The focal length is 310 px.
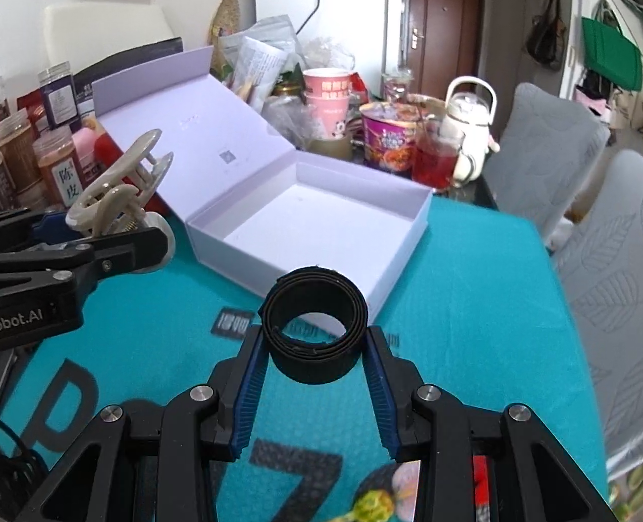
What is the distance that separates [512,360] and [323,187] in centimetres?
35.8

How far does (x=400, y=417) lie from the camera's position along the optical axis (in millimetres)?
70

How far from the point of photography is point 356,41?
0.848 m

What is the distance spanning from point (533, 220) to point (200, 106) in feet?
2.380

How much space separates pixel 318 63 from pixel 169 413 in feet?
2.654

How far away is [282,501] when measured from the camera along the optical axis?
0.177 metres

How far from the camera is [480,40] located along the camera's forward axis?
8.520ft

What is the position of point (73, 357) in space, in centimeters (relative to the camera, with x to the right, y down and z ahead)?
(-27.2, 10.9, 25.0)

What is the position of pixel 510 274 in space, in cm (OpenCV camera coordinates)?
(23.6, 1.9, 33.9)

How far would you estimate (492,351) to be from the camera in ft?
0.879

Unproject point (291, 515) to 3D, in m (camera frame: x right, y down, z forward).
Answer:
(-0.020, 0.185, 0.168)

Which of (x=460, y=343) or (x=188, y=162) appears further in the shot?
(x=188, y=162)

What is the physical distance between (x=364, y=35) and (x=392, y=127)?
2.017 feet

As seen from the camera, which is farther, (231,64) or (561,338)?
(231,64)

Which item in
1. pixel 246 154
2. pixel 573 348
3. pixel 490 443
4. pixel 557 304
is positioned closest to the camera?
pixel 490 443

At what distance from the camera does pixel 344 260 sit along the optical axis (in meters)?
0.363

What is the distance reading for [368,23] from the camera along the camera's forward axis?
79.9 cm

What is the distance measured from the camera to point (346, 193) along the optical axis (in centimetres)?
45.8

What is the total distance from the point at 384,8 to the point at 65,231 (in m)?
1.082

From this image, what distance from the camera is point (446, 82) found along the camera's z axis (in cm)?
316.7

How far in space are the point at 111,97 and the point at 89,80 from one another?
11.2 centimetres

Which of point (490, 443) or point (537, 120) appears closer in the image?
point (490, 443)

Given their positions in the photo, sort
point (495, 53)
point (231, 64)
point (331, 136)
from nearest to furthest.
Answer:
point (331, 136) → point (231, 64) → point (495, 53)
